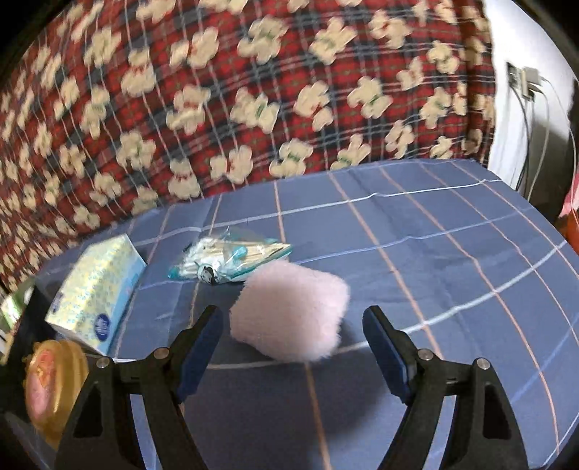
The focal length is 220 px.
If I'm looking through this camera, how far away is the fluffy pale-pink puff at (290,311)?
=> About 130 mm
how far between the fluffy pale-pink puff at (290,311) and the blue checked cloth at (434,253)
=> About 156 mm
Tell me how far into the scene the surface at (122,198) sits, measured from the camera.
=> About 313 mm
